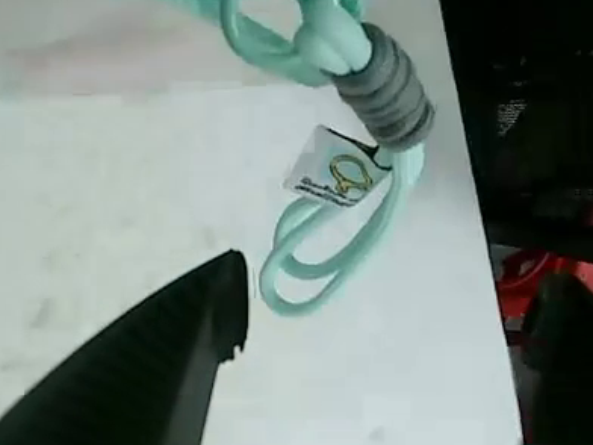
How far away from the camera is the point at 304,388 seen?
1.601 ft

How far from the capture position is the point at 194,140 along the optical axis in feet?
1.398

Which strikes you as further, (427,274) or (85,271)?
(427,274)

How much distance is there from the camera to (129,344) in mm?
111

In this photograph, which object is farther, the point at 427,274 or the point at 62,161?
the point at 427,274

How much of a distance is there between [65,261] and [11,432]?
0.978 ft

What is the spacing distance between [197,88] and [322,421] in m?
0.251

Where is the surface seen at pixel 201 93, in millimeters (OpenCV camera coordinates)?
(-60, -82, 429)

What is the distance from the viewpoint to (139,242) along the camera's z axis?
1.324 ft

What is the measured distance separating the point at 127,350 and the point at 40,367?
0.286 m

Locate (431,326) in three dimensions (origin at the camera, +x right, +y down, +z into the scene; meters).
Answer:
(0.114, 0.087, 0.577)

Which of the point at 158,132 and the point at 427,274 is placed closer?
the point at 158,132

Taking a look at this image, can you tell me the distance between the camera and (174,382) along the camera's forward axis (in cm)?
10.4

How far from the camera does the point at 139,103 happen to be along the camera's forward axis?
40.2 cm

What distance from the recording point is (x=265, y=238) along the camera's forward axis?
1.509 ft

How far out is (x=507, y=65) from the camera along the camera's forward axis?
0.633 m
